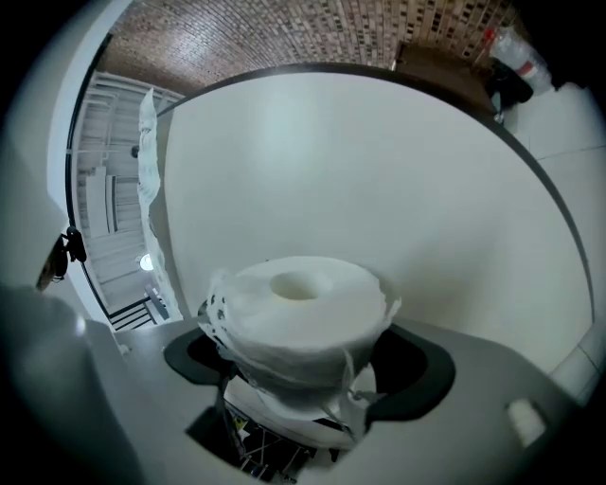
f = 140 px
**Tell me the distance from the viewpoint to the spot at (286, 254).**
It's roughly 0.162 m from the lens.

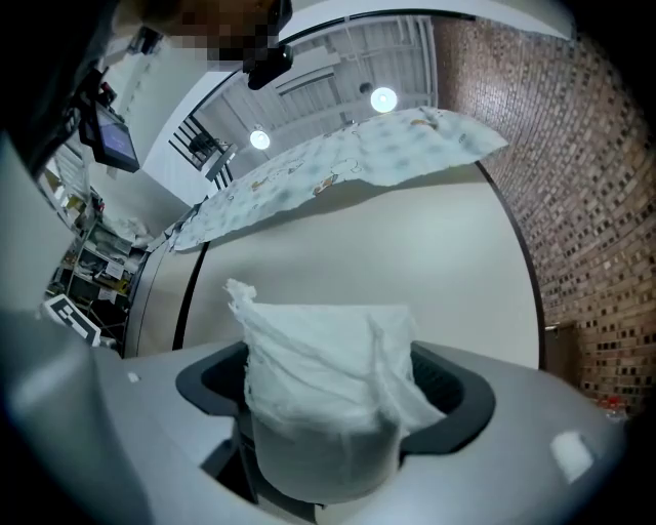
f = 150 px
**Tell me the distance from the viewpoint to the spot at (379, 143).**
It's roughly 0.336 m from the lens.

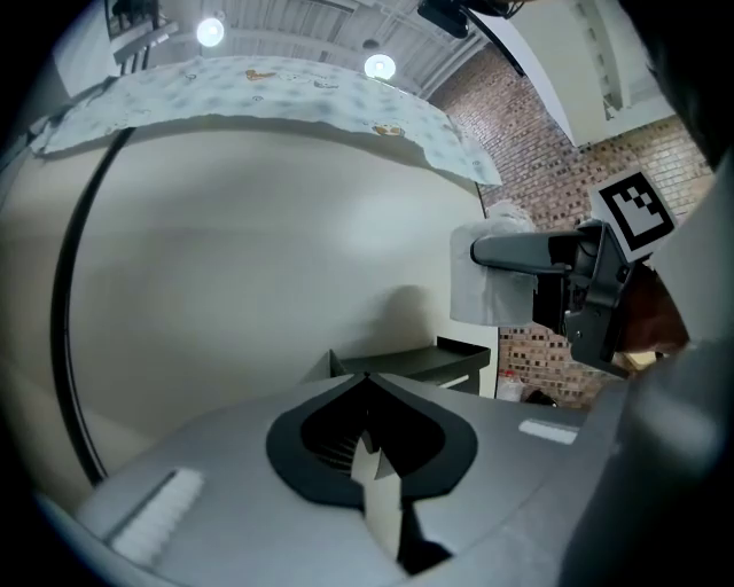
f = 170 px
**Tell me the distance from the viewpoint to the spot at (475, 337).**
It's roughly 0.320 m from the lens.

